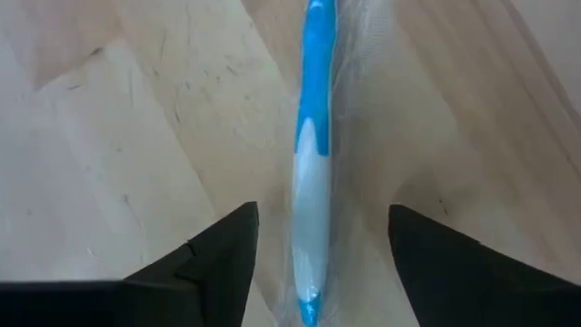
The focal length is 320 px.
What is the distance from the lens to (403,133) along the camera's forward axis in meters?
0.10

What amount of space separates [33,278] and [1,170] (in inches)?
1.81

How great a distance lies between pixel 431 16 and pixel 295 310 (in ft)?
0.37

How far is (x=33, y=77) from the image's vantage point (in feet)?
0.40

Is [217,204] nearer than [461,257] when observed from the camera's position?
No

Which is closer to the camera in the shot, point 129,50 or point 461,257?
point 461,257

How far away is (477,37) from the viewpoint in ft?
0.33

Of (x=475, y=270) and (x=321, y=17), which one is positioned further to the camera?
(x=321, y=17)

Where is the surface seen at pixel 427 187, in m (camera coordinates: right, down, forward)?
(0.046, 0.008, 0.105)

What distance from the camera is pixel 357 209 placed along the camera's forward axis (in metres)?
0.11

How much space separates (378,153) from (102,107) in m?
0.10

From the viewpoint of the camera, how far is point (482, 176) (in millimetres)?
102

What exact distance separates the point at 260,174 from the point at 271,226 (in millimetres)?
19

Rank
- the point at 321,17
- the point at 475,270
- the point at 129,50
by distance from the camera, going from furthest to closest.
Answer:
1. the point at 129,50
2. the point at 321,17
3. the point at 475,270

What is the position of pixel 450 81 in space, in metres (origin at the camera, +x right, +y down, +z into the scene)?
(0.053, -0.027, 0.102)

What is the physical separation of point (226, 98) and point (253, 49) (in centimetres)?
2.0

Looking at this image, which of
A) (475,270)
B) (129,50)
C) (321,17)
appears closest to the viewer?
(475,270)

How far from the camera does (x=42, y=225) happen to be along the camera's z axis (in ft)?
0.41

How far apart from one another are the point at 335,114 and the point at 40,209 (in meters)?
0.12

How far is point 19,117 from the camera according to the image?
125 mm

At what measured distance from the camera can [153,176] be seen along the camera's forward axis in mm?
118

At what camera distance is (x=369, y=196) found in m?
0.11

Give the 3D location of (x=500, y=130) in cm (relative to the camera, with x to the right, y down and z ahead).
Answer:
(6.8, -1.1, 10.1)
